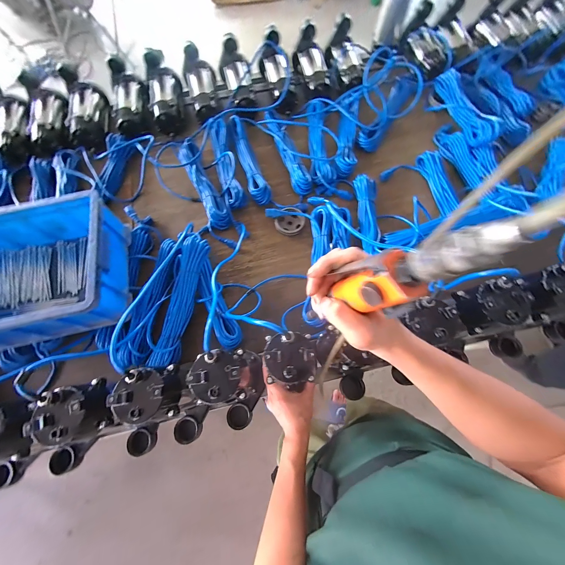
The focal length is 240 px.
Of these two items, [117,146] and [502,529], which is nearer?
[502,529]

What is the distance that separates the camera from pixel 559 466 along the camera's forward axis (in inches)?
9.67

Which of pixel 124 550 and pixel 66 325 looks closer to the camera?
pixel 66 325

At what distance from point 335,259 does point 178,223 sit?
71.2 centimetres

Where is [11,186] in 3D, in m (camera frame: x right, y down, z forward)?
(-0.914, -0.324, 0.815)

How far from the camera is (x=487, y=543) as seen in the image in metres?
0.199

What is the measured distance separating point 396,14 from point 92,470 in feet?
8.346

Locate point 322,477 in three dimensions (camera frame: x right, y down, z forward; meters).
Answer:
(0.066, 0.323, 0.401)

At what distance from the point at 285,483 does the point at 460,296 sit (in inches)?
18.61

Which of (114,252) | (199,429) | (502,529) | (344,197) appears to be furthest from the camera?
(344,197)

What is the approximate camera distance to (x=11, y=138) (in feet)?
2.771

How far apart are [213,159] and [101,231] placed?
1.537 ft

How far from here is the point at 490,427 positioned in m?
0.267

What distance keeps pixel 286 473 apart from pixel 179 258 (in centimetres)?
54.2

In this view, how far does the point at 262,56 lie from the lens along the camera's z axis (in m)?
0.921

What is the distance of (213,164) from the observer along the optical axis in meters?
0.839

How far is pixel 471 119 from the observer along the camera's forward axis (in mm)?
797

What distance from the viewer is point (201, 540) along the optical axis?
129.1 cm

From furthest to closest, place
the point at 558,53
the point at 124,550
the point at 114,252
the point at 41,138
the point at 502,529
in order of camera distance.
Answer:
1. the point at 124,550
2. the point at 558,53
3. the point at 41,138
4. the point at 114,252
5. the point at 502,529

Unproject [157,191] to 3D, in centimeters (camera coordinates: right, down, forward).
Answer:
(-41.4, -30.3, 80.4)

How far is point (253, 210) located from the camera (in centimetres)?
78.9

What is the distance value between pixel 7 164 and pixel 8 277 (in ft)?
1.583

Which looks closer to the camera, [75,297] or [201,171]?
[75,297]
